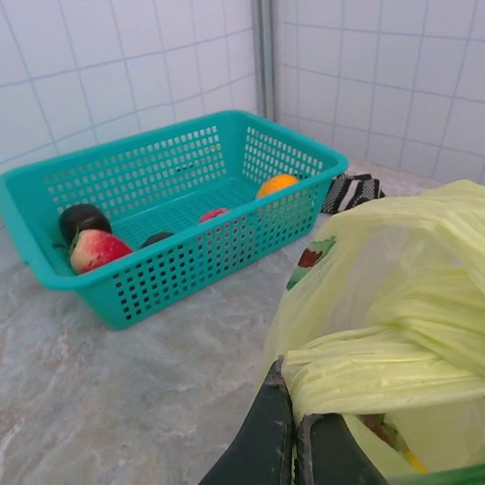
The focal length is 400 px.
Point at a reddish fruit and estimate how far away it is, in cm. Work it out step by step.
Location: (97, 248)
Endpoints: (70, 257), (117, 237)
Span in the image = √((117 - 70)² + (257 - 237)²) = 51 px
Physical span ≈ 5.5 cm
Distance from the camera = focal length · physical span / span in the image = 400 · 5.5 / 51 = 43.1 cm
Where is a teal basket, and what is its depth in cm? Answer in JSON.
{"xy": [155, 181], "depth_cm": 57.7}
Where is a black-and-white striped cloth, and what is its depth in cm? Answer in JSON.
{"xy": [351, 191], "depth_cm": 58.6}
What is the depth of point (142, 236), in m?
0.53
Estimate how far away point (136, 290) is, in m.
0.38
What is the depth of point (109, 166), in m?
0.53
